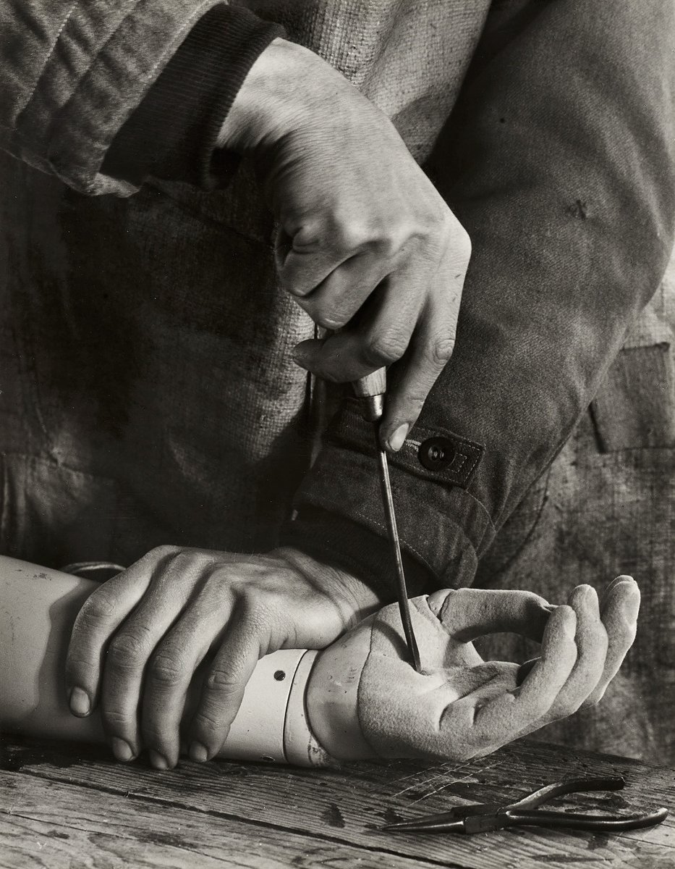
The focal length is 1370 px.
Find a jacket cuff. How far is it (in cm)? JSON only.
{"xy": [417, 504], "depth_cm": 70.3}
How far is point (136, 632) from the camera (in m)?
0.63
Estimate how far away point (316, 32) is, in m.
0.70
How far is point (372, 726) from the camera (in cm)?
61.6
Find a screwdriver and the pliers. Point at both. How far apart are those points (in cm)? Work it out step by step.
Screwdriver: pixel (375, 413), depth ~ 66.3 cm
Pliers: pixel (532, 812), depth ~ 58.5 cm
Difference across the image ~ 18.4 cm
Depth difference = 66.3 - 58.5 = 7.8 cm
Distance = sqrt(difference across the image**2 + depth difference**2) = sqrt(18.4**2 + 7.8**2) = 20.0 cm
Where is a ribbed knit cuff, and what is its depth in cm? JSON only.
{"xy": [191, 104], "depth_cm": 59.2}
